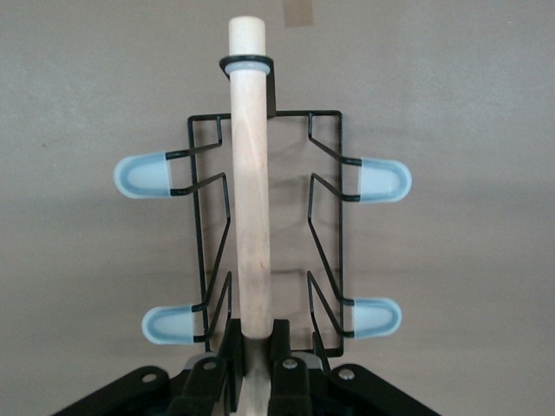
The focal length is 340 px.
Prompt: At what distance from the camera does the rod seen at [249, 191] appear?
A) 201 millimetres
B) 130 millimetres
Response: B

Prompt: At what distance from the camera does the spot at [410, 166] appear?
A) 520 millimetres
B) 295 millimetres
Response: B

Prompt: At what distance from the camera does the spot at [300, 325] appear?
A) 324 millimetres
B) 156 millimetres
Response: A

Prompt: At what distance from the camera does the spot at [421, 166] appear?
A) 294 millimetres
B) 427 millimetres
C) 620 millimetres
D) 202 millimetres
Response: A

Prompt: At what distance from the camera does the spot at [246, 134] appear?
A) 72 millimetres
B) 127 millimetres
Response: B

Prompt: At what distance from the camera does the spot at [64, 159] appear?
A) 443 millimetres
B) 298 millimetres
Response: B

